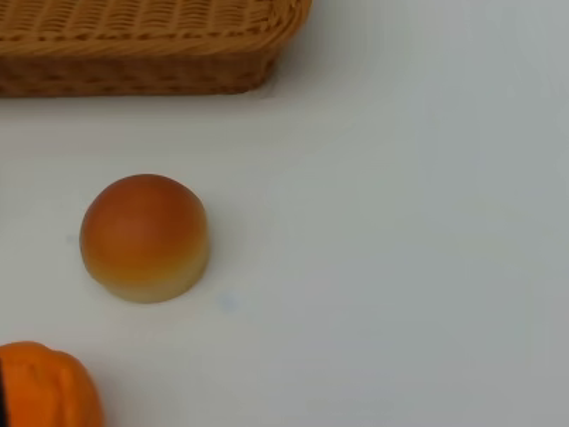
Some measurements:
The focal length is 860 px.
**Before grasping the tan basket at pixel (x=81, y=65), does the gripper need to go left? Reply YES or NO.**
YES.

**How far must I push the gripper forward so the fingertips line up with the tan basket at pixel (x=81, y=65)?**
The fingertips would draw even with the tan basket at pixel (x=81, y=65) after a forward move of 41.9 centimetres.

